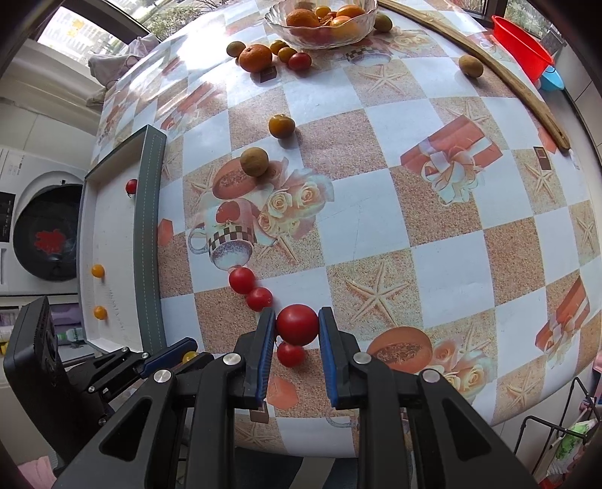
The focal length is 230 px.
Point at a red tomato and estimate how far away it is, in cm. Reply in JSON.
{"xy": [297, 326], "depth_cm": 10.8}
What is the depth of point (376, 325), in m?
0.158
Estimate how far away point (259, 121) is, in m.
0.197
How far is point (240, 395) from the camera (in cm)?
6.4
